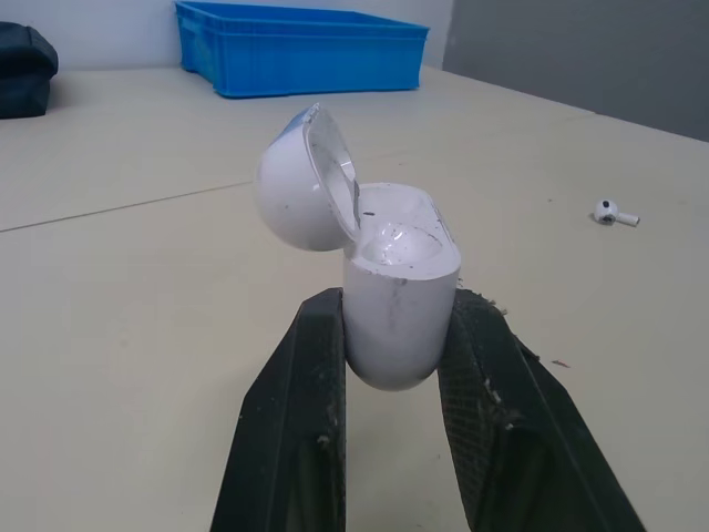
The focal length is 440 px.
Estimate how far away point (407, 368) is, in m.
0.08
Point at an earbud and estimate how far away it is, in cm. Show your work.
Location: (606, 215)
Edges: (596, 207), (634, 226)
Size in pixels = sqrt((634 - 596)^2 + (226 - 207)^2) = 42 px
Real size: about 3.1 cm
Distance from the camera = focal length * real size / size in pixels = 440 * 3.1 / 42 = 32.5 cm
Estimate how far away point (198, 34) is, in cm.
51.6
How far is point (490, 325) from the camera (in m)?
0.07
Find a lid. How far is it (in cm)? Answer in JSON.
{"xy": [306, 183], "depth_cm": 6.8}
